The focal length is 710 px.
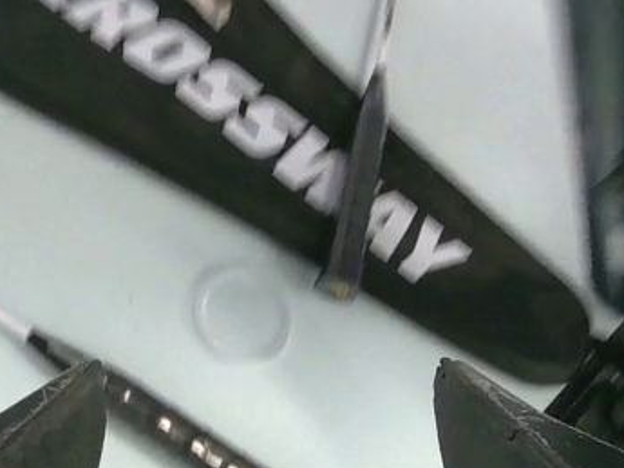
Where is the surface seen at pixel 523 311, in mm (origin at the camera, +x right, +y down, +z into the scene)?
(161, 60, 545)

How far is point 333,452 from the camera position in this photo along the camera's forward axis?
1.447ft

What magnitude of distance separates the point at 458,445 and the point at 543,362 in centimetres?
42.9

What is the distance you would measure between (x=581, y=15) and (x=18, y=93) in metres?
0.341

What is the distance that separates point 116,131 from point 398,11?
290mm

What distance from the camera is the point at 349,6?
612 mm

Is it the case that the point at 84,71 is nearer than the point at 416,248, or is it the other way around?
the point at 84,71

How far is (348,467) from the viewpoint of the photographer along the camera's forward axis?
44.1 cm

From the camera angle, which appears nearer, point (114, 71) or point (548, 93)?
point (114, 71)

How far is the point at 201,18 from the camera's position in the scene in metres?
0.535

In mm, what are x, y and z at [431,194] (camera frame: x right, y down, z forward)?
(91, -30, 552)

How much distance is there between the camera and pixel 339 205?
49.8 cm

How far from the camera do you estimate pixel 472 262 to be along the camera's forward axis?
54.5 cm

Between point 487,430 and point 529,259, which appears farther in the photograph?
point 529,259

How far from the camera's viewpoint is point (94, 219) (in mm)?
442

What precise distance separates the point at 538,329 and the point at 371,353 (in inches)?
5.72

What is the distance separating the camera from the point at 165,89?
0.495 m
